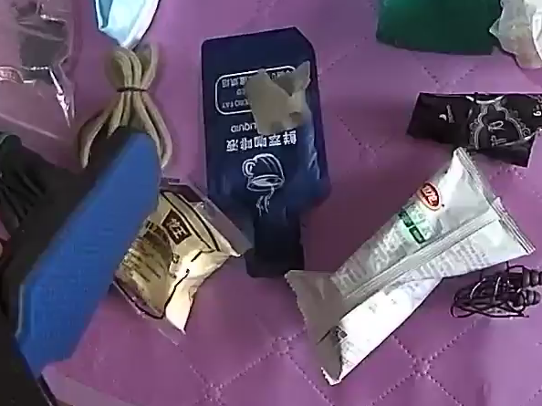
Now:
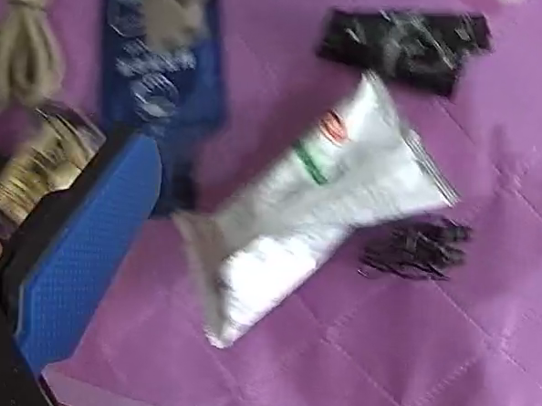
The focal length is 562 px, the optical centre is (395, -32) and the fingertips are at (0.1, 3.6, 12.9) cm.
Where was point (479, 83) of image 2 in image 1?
out of view
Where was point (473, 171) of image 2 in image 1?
out of view
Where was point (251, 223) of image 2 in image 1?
[365, 280]
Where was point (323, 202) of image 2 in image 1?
[424, 258]
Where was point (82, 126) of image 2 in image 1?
[198, 200]
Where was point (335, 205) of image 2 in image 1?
[434, 261]
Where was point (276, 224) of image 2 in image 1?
[385, 280]
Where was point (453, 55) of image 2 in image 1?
[529, 130]
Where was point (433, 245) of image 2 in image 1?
[514, 289]
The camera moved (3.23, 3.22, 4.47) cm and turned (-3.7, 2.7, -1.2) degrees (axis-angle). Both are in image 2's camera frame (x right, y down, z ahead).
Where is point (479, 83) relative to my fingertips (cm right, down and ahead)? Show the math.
Match in image 1: out of view, so can't triangulate
Depth by eye ≈ 28.2 cm
Right of the camera ≈ 4.3 cm
Down from the camera ≈ 5.9 cm
From the fingertips = (right, down, depth) - fingertips = (4.3, 5.9, 28.2) - (0.1, 3.6, 12.9) = (4.2, 2.3, 15.3) cm
Between the fingers? no
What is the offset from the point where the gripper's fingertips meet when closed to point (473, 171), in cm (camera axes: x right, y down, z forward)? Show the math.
Match in image 1: out of view, so can't triangulate
Depth by eye ≈ 26.5 cm
Right of the camera ≈ 3.8 cm
Down from the camera ≈ 10.1 cm
From the fingertips = (right, down, depth) - fingertips = (3.8, 10.1, 26.5) - (0.1, 3.6, 12.9) = (3.7, 6.5, 13.6) cm
Between the fingers? no
